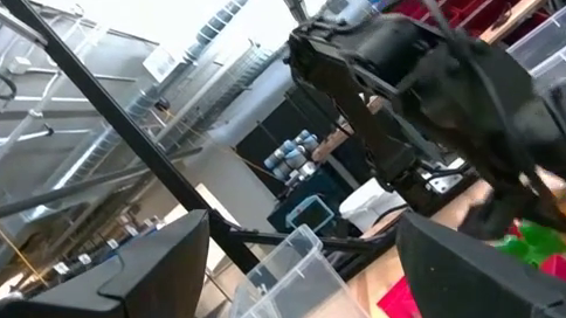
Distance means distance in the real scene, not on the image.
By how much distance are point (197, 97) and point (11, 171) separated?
224.3cm

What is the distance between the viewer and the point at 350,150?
308.8 centimetres

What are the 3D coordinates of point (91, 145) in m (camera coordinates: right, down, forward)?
(-2.252, -0.158, 4.357)

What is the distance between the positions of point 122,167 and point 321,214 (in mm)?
3177

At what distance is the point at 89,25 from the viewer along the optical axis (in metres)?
3.301

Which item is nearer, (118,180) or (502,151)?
(502,151)

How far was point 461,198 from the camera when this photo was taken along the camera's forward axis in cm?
70.5

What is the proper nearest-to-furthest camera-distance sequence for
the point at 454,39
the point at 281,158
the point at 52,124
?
the point at 454,39 < the point at 281,158 < the point at 52,124

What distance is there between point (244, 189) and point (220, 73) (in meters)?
1.588

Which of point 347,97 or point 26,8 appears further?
point 26,8

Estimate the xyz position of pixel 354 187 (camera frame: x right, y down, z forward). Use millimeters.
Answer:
(575, 231, 3055)

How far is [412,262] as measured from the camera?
9.7cm

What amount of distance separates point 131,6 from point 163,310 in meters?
4.062

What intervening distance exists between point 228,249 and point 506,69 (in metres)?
0.635

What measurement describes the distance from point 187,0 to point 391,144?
4.103 metres

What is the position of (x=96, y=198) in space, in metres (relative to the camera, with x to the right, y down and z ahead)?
(-2.428, 0.510, 4.818)

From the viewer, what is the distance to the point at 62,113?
379.0cm

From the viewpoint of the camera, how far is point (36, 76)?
3202mm

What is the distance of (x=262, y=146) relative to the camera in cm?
492.2

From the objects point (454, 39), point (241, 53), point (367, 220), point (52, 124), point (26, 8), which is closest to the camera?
point (454, 39)

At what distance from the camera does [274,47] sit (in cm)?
522.9

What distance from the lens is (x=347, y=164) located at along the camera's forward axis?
3.109 meters

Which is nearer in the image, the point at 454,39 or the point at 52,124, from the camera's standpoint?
the point at 454,39
